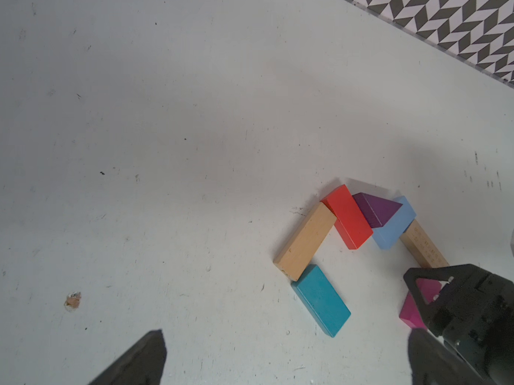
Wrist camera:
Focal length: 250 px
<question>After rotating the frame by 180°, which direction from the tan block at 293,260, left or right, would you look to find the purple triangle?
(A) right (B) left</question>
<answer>B</answer>
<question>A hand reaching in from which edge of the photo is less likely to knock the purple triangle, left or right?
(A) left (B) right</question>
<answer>A</answer>
